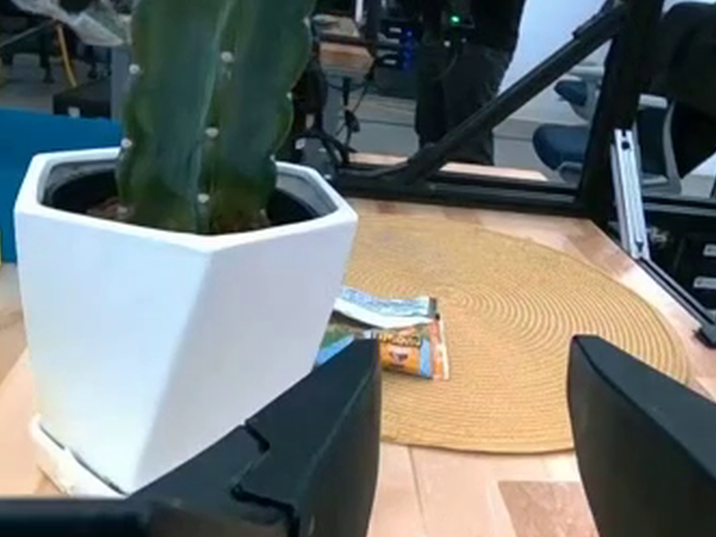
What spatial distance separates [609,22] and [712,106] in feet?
6.74

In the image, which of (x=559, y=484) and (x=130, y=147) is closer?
(x=130, y=147)

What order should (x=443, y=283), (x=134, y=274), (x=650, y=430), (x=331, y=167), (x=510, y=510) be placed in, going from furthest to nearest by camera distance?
(x=331, y=167) → (x=443, y=283) → (x=510, y=510) → (x=134, y=274) → (x=650, y=430)

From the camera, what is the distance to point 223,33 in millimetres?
266

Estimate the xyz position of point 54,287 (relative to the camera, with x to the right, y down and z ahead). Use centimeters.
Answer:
(-11.9, 0.7, 28.7)

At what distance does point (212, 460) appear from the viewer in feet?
0.23

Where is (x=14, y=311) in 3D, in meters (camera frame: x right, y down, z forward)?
(-0.232, 0.029, 0.494)

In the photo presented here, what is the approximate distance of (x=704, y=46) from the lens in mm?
2413

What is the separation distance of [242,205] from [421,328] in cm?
20.9

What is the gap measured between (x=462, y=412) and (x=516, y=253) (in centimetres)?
28.9

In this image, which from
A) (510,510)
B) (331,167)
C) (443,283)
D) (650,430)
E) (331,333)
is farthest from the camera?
(331,167)

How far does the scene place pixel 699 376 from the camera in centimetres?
50.0

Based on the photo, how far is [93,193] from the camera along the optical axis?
322 mm

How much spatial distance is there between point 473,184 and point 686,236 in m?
0.26

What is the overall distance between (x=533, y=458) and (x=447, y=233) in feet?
1.15

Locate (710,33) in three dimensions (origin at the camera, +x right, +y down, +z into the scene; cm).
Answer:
(127.6, -85.2, 239.7)

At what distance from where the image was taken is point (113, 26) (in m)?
0.47

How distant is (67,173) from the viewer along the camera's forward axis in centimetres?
31.6

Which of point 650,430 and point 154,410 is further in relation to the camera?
point 154,410

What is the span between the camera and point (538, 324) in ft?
1.81

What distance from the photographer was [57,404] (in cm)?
32.2

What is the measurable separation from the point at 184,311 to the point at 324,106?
0.50 m

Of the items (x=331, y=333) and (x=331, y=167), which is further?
(x=331, y=167)
